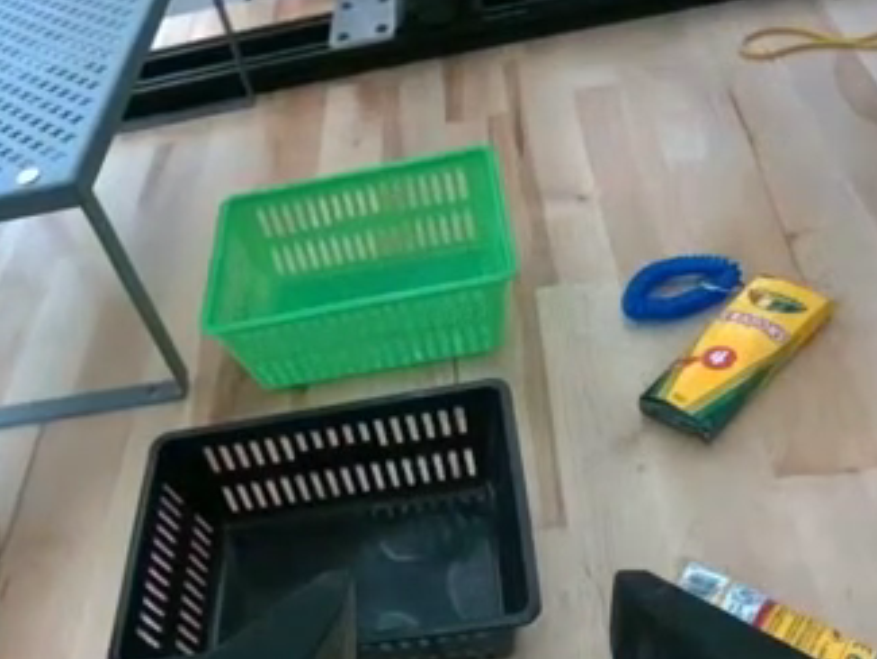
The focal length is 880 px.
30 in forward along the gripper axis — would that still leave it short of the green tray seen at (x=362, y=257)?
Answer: nope
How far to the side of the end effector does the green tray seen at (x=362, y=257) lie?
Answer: left: 3.8 cm
